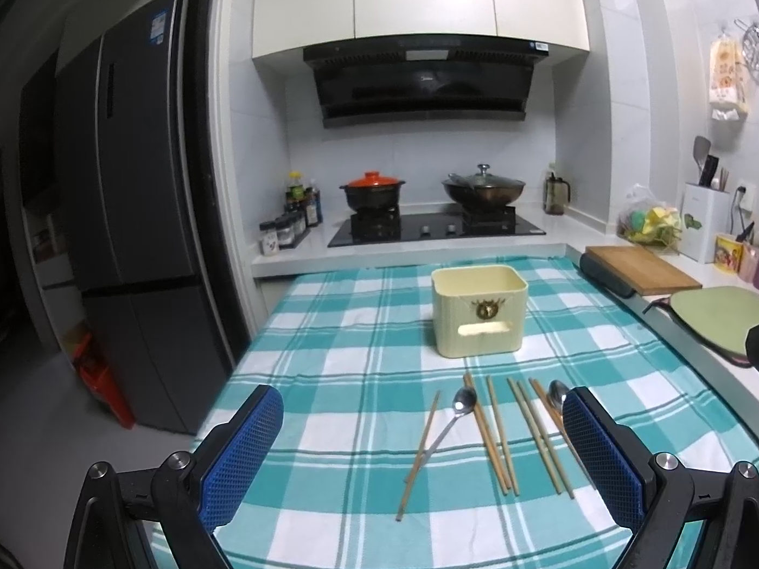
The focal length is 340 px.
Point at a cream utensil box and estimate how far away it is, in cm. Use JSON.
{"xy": [479, 302], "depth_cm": 54.9}
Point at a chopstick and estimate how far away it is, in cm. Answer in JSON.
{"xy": [416, 466], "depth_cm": 37.8}
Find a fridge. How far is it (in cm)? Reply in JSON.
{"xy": [141, 280], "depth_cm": 91.2}
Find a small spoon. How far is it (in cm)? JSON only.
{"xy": [464, 400], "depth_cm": 46.8}
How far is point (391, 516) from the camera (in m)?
0.312
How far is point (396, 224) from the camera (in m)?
1.230
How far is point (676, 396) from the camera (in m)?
0.420
